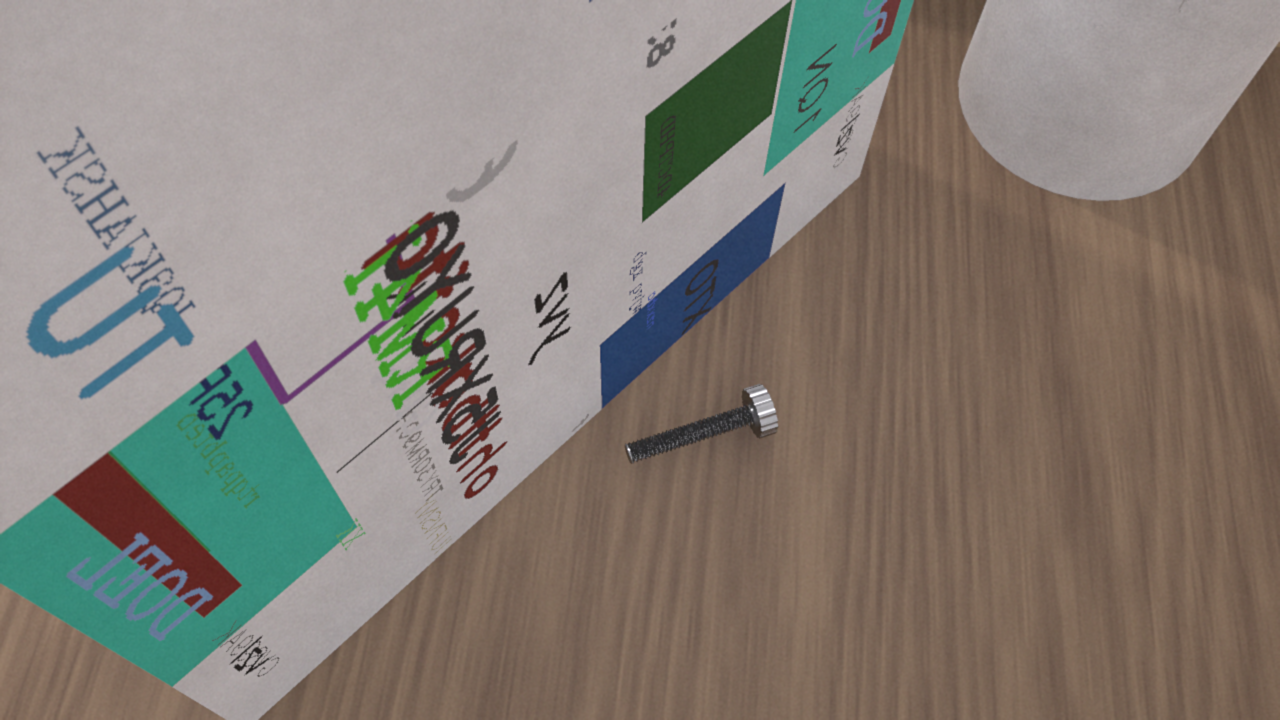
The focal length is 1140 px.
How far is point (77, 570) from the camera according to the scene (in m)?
0.151

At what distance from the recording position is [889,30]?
0.807ft

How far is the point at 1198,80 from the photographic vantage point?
259 millimetres

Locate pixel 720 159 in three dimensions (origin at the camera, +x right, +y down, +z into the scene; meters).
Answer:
(0.016, -0.039, 0.223)

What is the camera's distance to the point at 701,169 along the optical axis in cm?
21.9

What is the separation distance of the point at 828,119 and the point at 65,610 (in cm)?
17.9

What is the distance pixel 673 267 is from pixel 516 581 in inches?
3.01

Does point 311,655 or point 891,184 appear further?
point 891,184

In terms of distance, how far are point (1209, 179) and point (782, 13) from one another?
16.3 centimetres

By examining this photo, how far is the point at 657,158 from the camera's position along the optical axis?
0.661ft

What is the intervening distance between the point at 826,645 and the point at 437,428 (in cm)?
9.8

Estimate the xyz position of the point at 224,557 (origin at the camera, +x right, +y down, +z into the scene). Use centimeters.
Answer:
(-6.5, 3.1, 17.9)

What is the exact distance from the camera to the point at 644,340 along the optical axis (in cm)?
25.9

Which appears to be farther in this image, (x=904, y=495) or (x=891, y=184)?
(x=891, y=184)

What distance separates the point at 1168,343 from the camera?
28.0 cm

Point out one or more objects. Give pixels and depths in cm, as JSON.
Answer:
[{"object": "bolt", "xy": [712, 426], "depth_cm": 25.9}]

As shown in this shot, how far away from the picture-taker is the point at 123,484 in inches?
5.76
